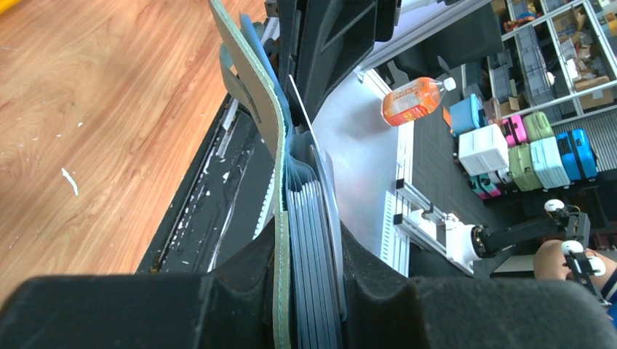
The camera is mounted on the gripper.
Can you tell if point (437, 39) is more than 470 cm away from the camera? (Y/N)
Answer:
N
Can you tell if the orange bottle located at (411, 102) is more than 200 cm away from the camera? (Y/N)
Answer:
N
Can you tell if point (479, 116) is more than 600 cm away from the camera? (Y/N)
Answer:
N
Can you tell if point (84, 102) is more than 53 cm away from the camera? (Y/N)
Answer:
N
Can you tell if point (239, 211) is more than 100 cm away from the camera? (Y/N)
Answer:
N
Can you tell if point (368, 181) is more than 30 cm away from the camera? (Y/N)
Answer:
Y
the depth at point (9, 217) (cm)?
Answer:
31.1 cm, roughly.
